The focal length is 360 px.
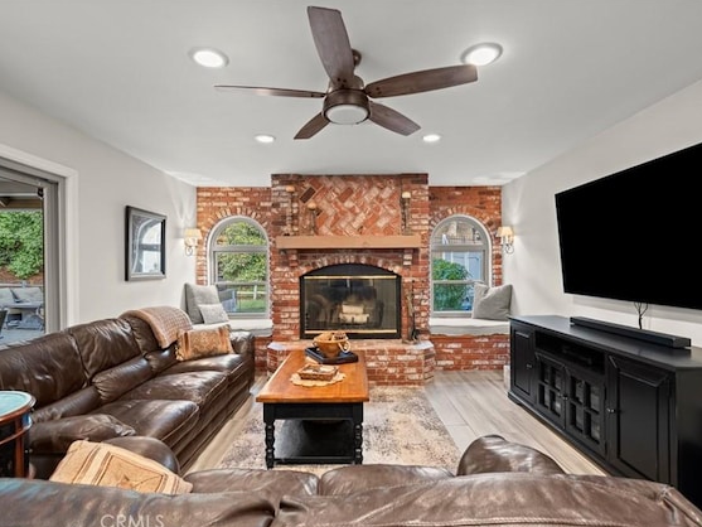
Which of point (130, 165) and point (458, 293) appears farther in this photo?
point (458, 293)

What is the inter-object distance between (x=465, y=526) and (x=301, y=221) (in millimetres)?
4355

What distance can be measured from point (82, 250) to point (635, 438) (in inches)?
166

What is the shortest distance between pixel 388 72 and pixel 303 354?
2501 mm

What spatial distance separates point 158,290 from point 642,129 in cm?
495

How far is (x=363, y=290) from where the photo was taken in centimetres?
474

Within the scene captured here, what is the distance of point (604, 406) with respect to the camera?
238 centimetres

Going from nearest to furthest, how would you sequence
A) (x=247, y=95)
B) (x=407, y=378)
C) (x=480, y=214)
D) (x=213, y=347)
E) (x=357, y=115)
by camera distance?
(x=357, y=115)
(x=247, y=95)
(x=213, y=347)
(x=407, y=378)
(x=480, y=214)

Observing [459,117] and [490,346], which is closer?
[459,117]

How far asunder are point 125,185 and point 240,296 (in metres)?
2.31

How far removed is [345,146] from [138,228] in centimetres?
238

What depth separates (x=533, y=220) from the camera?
4412mm

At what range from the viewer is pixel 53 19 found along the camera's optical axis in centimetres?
168

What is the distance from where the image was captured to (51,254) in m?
2.95

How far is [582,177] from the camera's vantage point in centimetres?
340

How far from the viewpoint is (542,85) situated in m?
2.28

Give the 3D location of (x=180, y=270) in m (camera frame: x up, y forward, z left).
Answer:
(-0.09, 4.96, 2.31)

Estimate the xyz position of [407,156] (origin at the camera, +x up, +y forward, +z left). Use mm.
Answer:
(1132, 3874, -603)

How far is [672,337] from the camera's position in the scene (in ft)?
7.13

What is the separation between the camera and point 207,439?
107 inches

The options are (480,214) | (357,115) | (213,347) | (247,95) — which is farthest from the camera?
(480,214)

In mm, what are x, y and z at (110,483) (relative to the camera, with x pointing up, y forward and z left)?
(-677, 1124, 741)

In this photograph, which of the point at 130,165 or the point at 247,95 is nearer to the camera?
the point at 247,95
